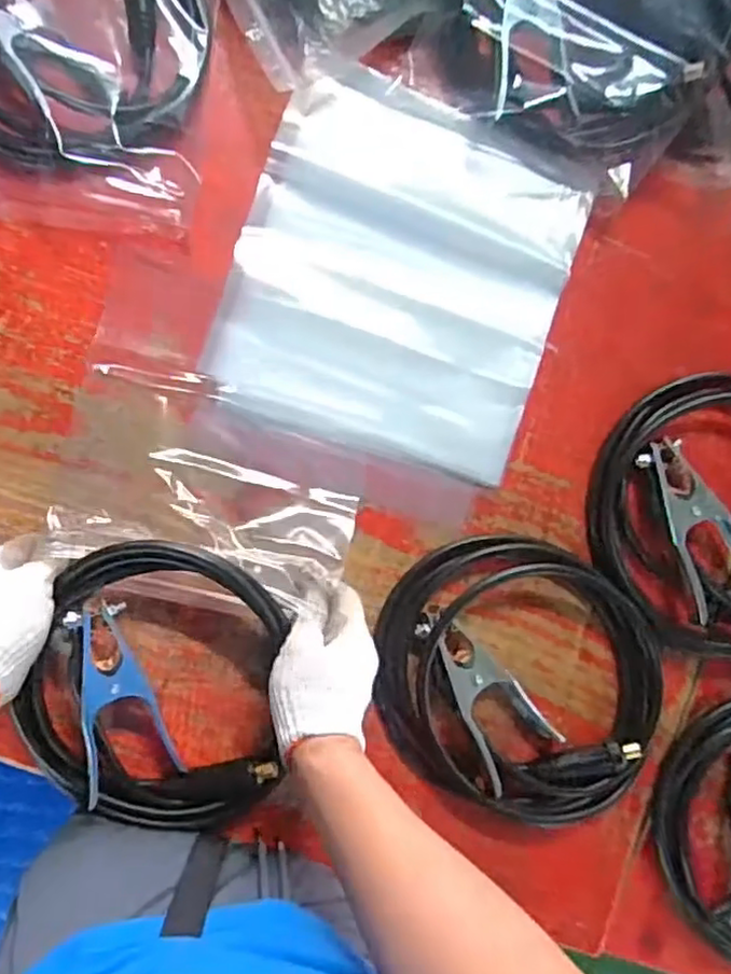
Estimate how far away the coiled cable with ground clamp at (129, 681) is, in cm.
56.6
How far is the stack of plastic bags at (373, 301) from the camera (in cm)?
61.9
